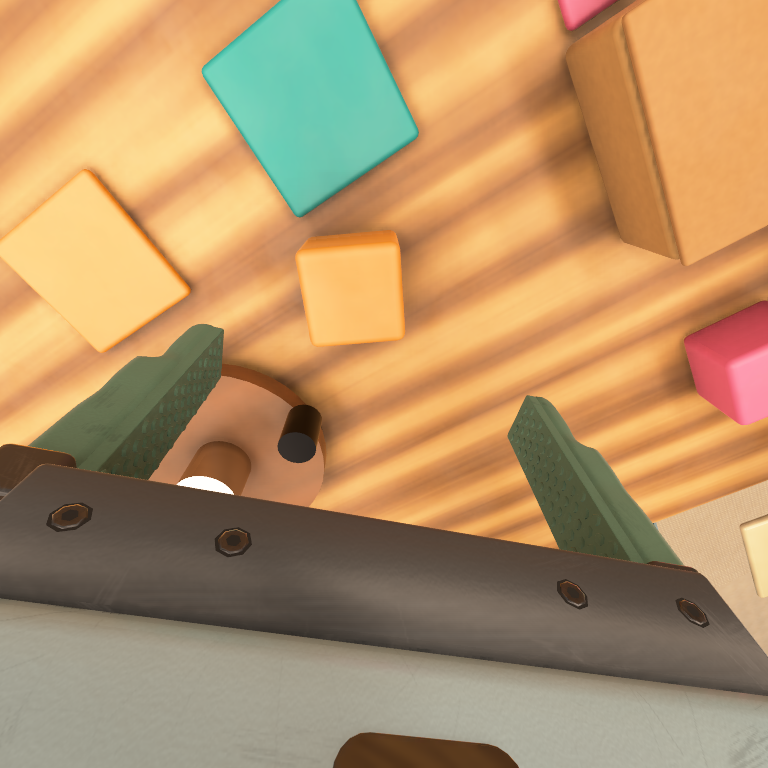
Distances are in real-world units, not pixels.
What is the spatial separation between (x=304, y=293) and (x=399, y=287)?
0.06 metres

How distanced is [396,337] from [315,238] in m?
0.08

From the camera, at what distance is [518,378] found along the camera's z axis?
0.33 meters

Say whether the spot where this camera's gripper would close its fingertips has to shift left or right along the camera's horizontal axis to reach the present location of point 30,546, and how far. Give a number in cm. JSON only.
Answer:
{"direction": "left", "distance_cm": 3.9}

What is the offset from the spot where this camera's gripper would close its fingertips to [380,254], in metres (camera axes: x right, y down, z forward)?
(0.001, -0.073, 0.077)

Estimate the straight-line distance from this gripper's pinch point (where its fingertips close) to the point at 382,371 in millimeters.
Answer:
169

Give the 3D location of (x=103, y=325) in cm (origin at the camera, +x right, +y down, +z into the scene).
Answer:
(-19.8, -4.1, 29.1)

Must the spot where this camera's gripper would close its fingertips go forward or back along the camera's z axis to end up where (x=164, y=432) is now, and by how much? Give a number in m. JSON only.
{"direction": "back", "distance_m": 0.048}

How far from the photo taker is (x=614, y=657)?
0.180 ft

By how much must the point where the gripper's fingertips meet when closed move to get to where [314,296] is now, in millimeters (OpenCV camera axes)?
(-38, -52, 88)

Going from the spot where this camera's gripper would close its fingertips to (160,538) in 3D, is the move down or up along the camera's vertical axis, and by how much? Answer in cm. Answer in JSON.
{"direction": "down", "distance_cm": 1.9}

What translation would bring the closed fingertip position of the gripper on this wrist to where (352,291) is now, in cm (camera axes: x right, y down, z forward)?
(-1.6, -5.5, 8.7)

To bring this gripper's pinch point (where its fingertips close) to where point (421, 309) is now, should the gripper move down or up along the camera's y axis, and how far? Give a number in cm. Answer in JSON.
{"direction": "up", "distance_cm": 5.5}

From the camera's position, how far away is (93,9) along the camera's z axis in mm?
216

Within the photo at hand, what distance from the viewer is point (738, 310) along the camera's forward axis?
0.30m

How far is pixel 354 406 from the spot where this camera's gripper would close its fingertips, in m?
0.19

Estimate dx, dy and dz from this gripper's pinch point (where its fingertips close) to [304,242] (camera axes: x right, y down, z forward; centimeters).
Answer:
(-5.0, -9.5, 12.2)

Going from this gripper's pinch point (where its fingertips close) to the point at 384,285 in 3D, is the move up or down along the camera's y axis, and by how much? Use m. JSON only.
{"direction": "up", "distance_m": 0.058}

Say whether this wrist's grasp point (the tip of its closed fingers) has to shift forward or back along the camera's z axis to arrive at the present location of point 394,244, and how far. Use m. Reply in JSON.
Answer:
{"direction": "forward", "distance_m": 0.077}

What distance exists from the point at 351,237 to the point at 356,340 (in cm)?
6.3
